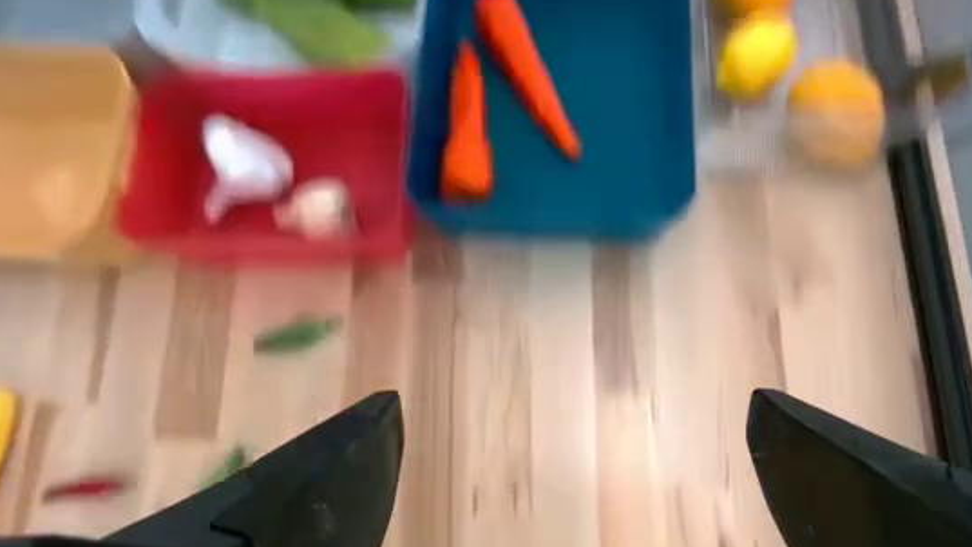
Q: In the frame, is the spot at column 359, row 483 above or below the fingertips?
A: The spot at column 359, row 483 appears below the fingertips in the frame.
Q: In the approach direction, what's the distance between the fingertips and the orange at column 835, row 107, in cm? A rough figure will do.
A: 33 centimetres.
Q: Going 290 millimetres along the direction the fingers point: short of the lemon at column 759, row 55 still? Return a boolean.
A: True
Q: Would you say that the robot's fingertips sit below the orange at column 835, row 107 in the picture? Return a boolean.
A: True.
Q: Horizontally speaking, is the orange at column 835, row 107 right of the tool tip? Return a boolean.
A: True
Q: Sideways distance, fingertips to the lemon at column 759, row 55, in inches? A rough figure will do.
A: Roughly 6 inches to the right.
